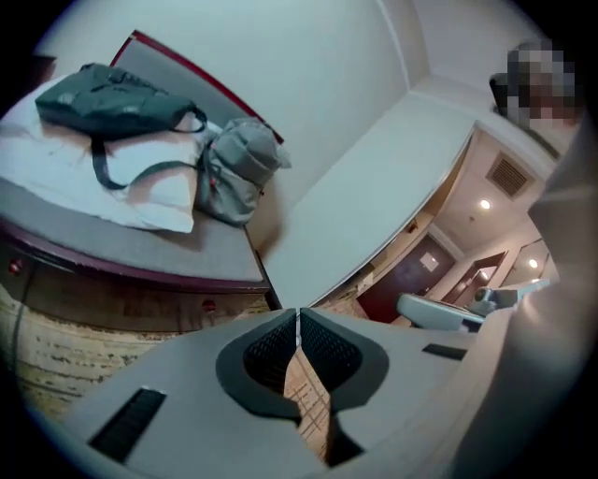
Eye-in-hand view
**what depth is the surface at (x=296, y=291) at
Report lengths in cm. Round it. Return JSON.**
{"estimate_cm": 93}

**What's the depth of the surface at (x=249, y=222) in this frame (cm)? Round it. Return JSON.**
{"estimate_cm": 102}

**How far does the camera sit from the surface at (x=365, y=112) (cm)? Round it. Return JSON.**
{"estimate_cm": 77}

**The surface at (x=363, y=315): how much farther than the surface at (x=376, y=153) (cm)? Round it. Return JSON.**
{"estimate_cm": 150}

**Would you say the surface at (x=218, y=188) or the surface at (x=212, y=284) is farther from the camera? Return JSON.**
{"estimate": "surface at (x=218, y=188)"}

